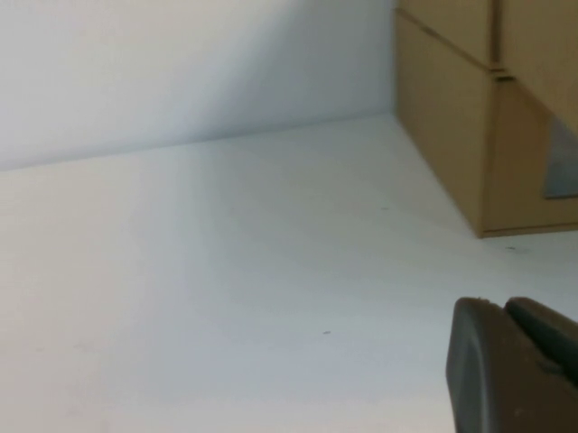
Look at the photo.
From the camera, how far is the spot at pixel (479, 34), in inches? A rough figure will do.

approx. 14 inches

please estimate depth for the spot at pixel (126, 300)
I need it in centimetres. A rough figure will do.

approx. 38 centimetres

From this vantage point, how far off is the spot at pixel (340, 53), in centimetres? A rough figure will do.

approx. 58 centimetres

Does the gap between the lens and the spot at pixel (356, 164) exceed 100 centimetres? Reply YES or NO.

NO

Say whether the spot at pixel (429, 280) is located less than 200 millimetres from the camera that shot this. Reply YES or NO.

NO

